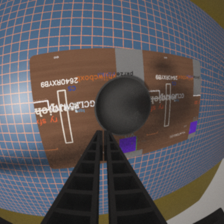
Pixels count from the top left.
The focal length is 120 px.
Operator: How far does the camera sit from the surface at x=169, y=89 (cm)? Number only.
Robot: 28
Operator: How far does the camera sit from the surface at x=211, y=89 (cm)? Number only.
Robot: 34
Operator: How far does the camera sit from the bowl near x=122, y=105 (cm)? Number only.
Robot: 25
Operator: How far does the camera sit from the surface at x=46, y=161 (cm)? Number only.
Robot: 23
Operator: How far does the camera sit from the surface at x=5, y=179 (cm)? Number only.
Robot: 21
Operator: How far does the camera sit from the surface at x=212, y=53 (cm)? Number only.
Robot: 31
